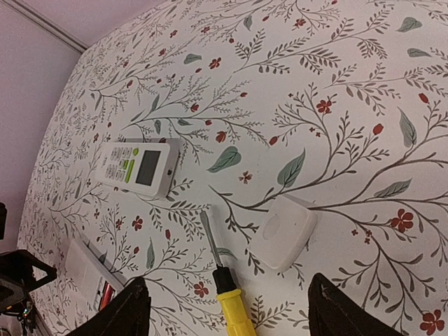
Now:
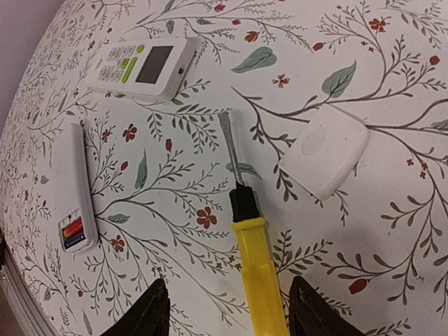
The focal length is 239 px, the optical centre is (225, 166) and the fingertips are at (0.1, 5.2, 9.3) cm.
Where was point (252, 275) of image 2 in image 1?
[234, 331]
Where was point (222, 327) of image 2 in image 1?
out of view
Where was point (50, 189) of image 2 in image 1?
[77, 265]
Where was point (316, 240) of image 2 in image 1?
[282, 302]
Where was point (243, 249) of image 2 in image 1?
[226, 313]
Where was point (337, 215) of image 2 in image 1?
[296, 282]
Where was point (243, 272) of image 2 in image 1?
[228, 329]
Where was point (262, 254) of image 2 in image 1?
[240, 316]
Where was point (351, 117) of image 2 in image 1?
[299, 204]
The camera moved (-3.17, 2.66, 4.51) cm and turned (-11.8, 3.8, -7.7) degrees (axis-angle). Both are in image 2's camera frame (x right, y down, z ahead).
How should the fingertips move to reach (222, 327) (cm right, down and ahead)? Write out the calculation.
Same point in image 1: out of view, so can't triangulate
Depth by eye ≈ 13.1 cm
Right of the camera ≈ -0.1 cm
Down from the camera ≈ 10.4 cm
From the fingertips = (right, down, depth) − fingertips = (-0.1, 10.4, 13.1) − (0.1, 5.2, 9.3) = (-0.2, 5.2, 3.8) cm
Between the fingers? no
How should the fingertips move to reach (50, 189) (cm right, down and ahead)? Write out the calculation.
Same point in image 1: (77, 265)
Lens distortion: too large to triangulate
Depth by eye ≈ 24.6 cm
Right of the camera ≈ -22.0 cm
Down from the camera ≈ 2.9 cm
From the fingertips = (right, down, depth) − fingertips = (-22.0, 2.9, 24.6) − (0.1, 5.2, 9.3) = (-22.1, -2.3, 15.3) cm
Between the fingers? no
